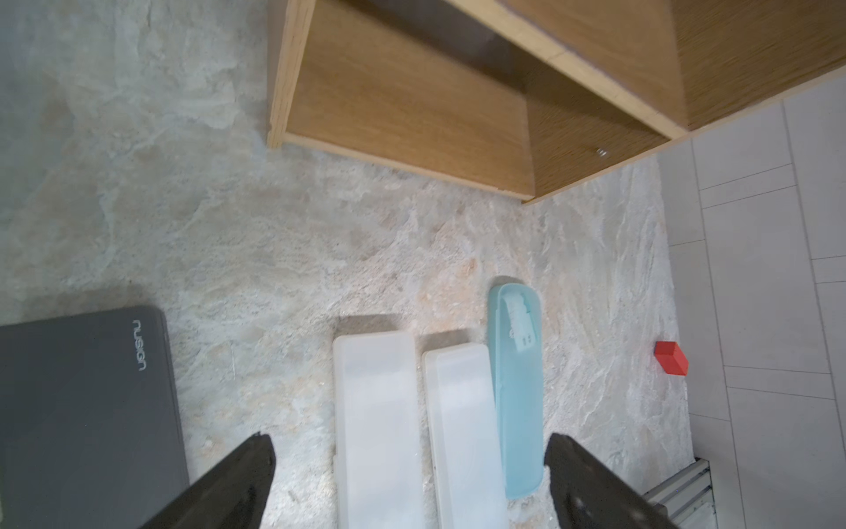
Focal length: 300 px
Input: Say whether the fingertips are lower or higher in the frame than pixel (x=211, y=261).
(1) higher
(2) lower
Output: (2)
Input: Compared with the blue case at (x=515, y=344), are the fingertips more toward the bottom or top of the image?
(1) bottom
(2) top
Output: (1)
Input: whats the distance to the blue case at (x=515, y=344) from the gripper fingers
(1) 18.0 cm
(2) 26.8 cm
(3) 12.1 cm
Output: (2)
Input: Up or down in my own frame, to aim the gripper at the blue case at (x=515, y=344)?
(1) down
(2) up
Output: (1)
